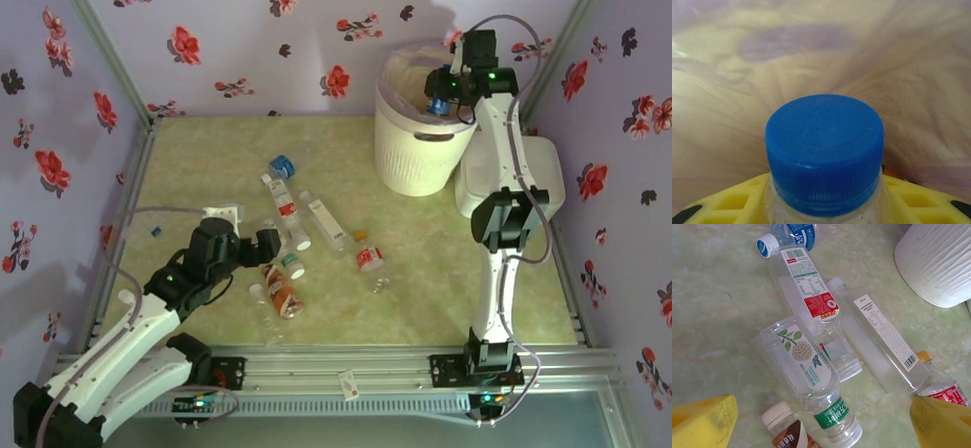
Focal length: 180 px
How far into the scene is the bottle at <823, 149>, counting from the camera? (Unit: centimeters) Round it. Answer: Maybe 6 cm.
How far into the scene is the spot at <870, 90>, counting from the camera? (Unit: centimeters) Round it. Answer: Maybe 16 cm.
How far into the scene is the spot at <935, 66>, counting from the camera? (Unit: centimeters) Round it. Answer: Maybe 9 cm.
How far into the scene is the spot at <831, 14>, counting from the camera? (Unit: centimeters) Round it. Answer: Maybe 10 cm.
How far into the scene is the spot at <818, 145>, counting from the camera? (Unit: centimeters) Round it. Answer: Maybe 6 cm.
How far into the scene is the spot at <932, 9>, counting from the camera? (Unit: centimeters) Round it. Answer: Maybe 7 cm.
